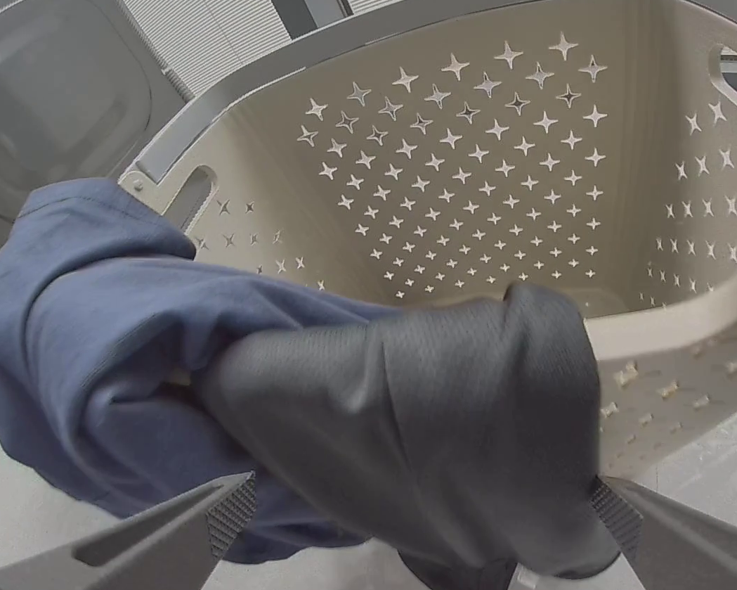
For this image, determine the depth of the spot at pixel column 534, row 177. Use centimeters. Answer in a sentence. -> It's roughly 29.9 cm from the lens.
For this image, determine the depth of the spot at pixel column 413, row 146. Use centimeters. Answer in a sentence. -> It's roughly 30.1 cm from the lens.
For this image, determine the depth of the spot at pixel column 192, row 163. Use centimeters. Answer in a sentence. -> It's roughly 26.5 cm from the lens.
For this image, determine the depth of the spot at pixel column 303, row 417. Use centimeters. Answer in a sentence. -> It's roughly 9.6 cm from the lens.
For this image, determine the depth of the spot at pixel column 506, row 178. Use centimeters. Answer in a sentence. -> It's roughly 30.7 cm from the lens.
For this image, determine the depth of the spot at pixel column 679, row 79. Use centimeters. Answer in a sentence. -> It's roughly 16.3 cm from the lens.
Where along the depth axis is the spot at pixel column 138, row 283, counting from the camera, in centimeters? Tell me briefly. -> 11.7 cm.
